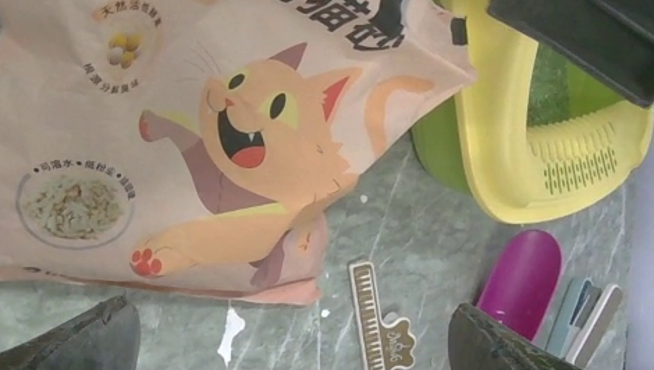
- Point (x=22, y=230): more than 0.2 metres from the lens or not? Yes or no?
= Yes.
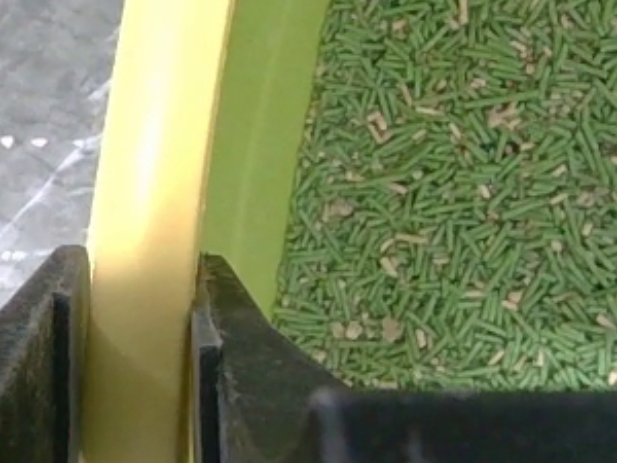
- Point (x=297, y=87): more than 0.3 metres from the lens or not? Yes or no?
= No.
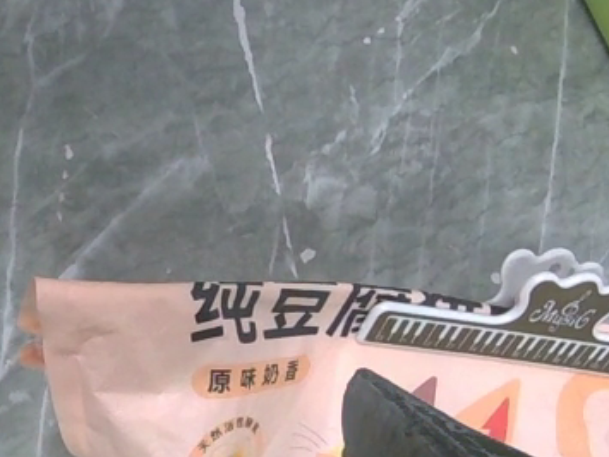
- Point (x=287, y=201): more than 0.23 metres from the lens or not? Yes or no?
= Yes.
